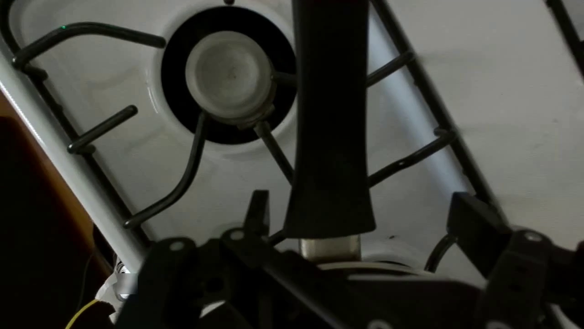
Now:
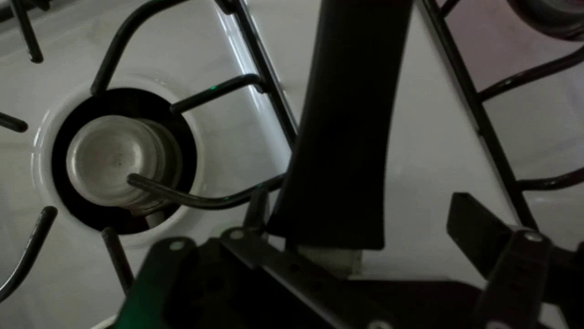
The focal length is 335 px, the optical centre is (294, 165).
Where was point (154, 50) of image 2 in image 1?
out of view
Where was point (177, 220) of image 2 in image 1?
[287, 126]
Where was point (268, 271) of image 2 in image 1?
on the gripper
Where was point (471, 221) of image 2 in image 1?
on the gripper
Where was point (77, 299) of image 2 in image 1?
[213, 205]
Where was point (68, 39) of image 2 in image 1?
out of view
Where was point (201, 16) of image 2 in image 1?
out of view
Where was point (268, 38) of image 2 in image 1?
out of view
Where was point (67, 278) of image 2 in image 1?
[200, 189]
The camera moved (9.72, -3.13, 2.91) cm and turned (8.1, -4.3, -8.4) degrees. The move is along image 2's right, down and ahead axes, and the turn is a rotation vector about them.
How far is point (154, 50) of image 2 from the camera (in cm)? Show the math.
Match in image 1: out of view, so can't triangulate
Estimated depth ≈ 23.5 cm
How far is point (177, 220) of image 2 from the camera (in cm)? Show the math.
Match in image 1: (287, 126)
Lens distortion: small
With the camera's turn undone = (287, 126) rotated by (-8.1, 4.3, 8.4) degrees = (314, 175)
Parallax in x = 314 - 177 = 137 px
Pixels from centre = 314 - 294 = 20 px
Depth = (focal length * move right - pixels from centre * move ahead) / parallax = (335 * 9.72 - 20 * 2.91) / 137 = (3256.2 - 58.2) / 137 = 3198 / 137 = 23.3 cm
